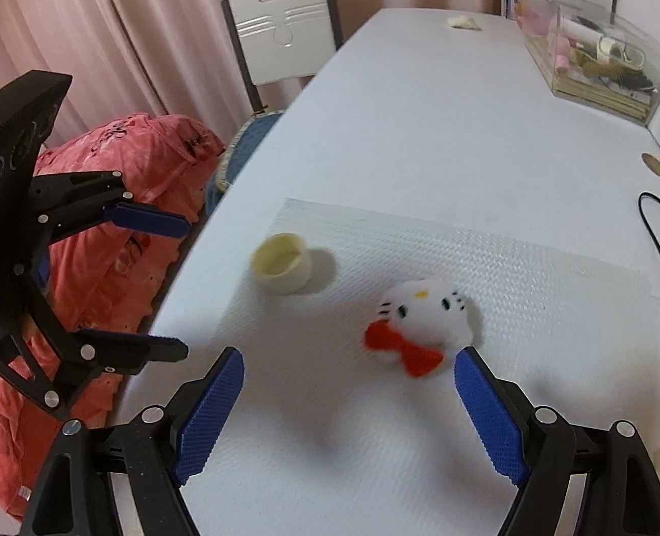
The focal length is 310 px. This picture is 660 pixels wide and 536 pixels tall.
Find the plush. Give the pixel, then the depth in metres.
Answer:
(423,327), 0.174 metres

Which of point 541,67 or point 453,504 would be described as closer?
point 453,504

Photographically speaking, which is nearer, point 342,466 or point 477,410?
point 477,410

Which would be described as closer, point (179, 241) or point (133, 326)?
point (133, 326)

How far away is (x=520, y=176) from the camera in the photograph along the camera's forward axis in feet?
0.840

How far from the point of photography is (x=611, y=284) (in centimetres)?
17.8

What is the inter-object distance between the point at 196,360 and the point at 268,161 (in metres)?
0.228

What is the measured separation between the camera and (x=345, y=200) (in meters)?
0.279

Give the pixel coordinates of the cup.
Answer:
(283,263)

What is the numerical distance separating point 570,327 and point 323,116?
0.357m

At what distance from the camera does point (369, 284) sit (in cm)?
22.7

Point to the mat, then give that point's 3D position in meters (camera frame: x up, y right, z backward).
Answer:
(524, 281), at (-0.010, 0.144, -0.201)

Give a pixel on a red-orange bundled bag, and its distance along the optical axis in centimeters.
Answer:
(108, 240), 85.7 centimeters

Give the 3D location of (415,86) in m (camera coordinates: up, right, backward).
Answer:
(0.258, 0.118, -0.378)

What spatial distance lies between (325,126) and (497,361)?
12.45 inches

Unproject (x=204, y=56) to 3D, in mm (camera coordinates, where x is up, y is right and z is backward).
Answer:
(973, -594, -1118)

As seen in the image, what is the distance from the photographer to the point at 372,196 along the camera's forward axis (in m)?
0.276

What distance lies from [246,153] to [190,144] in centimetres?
42.8

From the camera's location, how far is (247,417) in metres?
0.192

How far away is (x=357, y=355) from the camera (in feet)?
0.659

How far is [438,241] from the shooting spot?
23.5 centimetres
